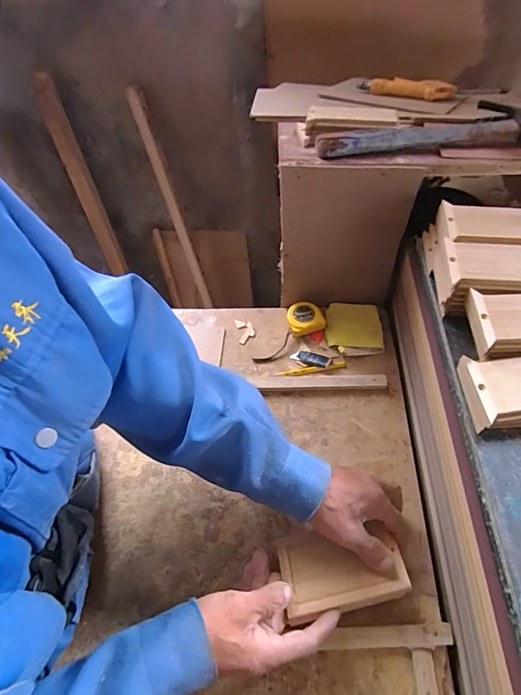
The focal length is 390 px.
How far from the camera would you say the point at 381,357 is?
599mm

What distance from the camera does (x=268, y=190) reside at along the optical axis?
3.907 feet

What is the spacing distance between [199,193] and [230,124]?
0.841 ft

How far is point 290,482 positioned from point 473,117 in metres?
0.574

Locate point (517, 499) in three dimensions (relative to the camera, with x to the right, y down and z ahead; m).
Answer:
(0.231, 0.137, 0.313)

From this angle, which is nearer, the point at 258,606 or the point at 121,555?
the point at 258,606

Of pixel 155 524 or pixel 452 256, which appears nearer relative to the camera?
pixel 452 256

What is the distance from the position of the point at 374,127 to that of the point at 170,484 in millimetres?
533

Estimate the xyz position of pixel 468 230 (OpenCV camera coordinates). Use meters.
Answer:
(0.244, -0.135, 0.435)

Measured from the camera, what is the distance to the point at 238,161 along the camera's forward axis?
1.152 meters

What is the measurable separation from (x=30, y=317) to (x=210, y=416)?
0.171 meters

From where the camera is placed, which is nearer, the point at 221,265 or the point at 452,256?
the point at 452,256

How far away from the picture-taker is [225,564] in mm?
454

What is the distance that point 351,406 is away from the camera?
1.826 feet

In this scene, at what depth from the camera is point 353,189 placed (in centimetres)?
50.4

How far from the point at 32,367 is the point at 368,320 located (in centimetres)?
49.2

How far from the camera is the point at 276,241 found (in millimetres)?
1337

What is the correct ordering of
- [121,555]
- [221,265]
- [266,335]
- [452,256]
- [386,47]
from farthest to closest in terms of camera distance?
[221,265], [386,47], [266,335], [121,555], [452,256]

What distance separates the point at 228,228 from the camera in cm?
138.2

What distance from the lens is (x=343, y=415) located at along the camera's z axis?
1.803 feet

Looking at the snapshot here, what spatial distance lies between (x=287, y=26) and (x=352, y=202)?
0.768m

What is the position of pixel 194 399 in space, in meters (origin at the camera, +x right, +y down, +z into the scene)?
(-0.061, 0.053, 0.390)

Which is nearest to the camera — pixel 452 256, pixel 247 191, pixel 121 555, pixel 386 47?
pixel 452 256
